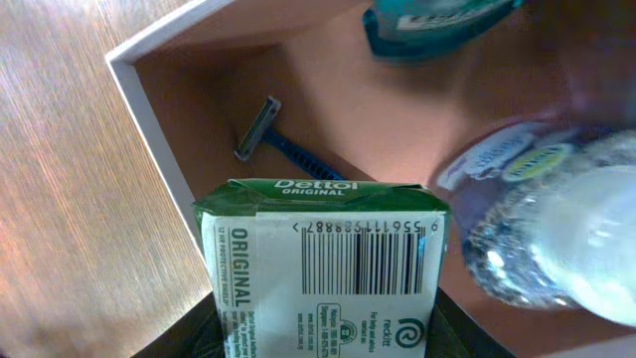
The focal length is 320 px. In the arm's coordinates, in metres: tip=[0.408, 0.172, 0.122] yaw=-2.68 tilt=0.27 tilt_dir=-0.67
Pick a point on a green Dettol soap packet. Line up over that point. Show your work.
Green Dettol soap packet: at (323, 268)
Where the gripper would land: (314, 296)
Error right in the image ≈ 0.004 m
Error up in the image ≈ 0.020 m
Image right, in the arm's axes = (cos(yaw), sin(yaw)) = (cos(-2.68), sin(-2.68)) = (-0.895, -0.445)
Image up, in the arm's axes = (-sin(yaw), cos(yaw)) = (0.445, -0.895)
Move = error right * image right + error up * image up = 0.004 * (-0.895, -0.445) + 0.020 * (0.445, -0.895) = (0.005, -0.020) m
New position = tip + move = (0.408, 0.172) + (0.005, -0.020) = (0.413, 0.152) m
Distance to move = sqrt(0.005^2 + (-0.020)^2) = 0.021 m
Already lined up (within 0.02 m)? 0.021 >= 0.02, so no
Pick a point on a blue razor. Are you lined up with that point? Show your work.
Blue razor: at (273, 140)
Where the gripper would land: (314, 296)
Error right in the image ≈ -0.043 m
Error up in the image ≈ 0.036 m
Image right, in the arm's axes = (cos(yaw), sin(yaw)) = (cos(-2.68), sin(-2.68)) = (-0.895, -0.445)
Image up, in the arm's axes = (-sin(yaw), cos(yaw)) = (0.445, -0.895)
Move = error right * image right + error up * image up = -0.043 * (-0.895, -0.445) + 0.036 * (0.445, -0.895) = (0.055, -0.013) m
New position = tip + move = (0.408, 0.172) + (0.055, -0.013) = (0.463, 0.159) m
Distance to move = sqrt(0.055^2 + (-0.013)^2) = 0.057 m
Lined up (within 0.02 m)? 0.057 >= 0.02, so no
